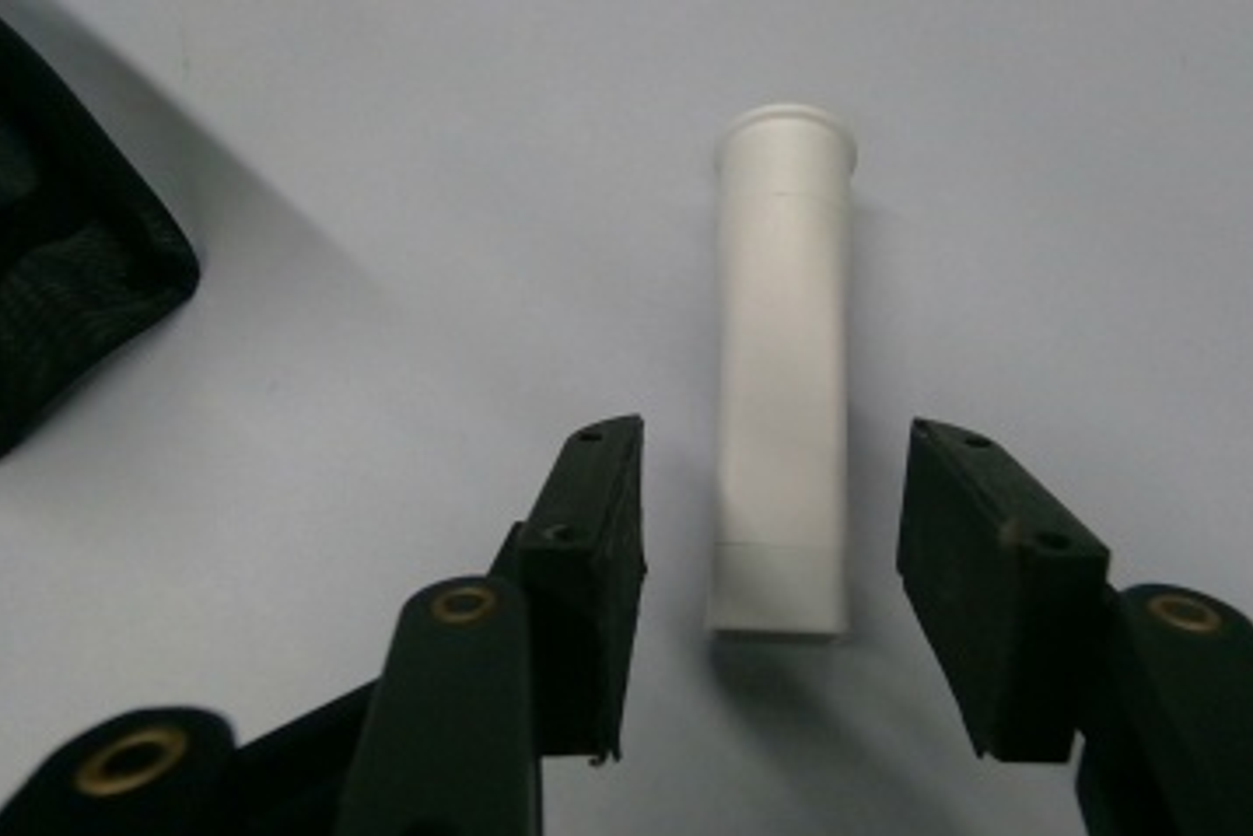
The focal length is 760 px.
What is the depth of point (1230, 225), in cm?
15.1
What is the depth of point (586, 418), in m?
0.139
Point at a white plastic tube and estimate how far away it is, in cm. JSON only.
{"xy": [785, 145], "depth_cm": 13.0}
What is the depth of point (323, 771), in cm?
6.0
